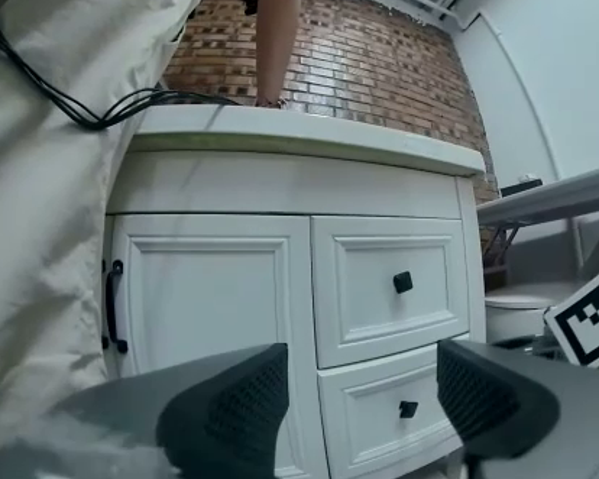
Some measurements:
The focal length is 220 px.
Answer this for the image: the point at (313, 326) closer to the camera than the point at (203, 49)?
Yes.

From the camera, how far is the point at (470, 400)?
5.1 cm.

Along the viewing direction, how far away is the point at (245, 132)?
27.8 cm.

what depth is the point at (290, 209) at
31.3 cm.

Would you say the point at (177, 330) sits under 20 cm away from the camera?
No.

